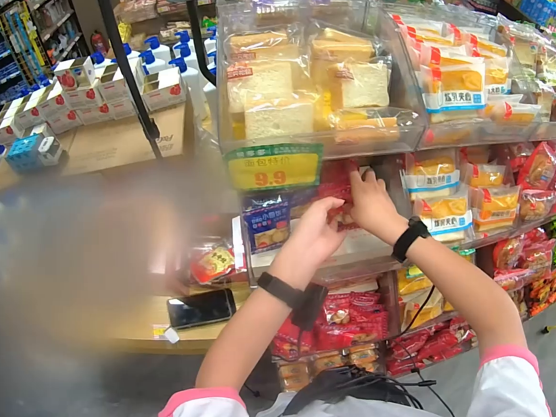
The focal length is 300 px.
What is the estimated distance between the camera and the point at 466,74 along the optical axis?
0.362 meters

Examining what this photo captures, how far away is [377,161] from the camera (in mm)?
615

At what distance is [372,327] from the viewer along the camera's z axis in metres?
0.604

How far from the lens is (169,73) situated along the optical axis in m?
0.620

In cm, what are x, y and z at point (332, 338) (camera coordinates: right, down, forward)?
(11.6, 29.2, 60.7)

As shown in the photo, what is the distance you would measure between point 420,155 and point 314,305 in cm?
34.4

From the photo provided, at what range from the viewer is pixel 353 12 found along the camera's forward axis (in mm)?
500

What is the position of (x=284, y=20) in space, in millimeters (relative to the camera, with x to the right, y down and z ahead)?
(6, -358, 485)

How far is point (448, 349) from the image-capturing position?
0.701 meters

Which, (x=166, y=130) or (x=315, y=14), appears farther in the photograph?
(x=166, y=130)

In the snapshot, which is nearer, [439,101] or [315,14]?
[439,101]

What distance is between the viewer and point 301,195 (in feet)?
1.779

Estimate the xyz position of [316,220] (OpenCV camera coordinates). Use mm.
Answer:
(54, 17, 412)

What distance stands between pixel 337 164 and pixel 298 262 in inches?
8.94

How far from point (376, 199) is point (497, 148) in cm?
41.9

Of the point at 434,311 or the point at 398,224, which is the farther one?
the point at 434,311

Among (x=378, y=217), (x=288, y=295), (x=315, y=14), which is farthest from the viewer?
(x=315, y=14)

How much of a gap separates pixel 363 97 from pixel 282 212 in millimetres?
241

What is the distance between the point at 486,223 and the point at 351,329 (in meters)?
0.378

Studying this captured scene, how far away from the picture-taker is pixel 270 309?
35.9 cm

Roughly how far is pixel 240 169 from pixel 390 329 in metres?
0.521

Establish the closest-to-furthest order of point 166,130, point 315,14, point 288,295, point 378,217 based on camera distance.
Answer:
1. point 288,295
2. point 378,217
3. point 315,14
4. point 166,130

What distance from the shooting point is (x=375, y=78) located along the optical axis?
433 millimetres
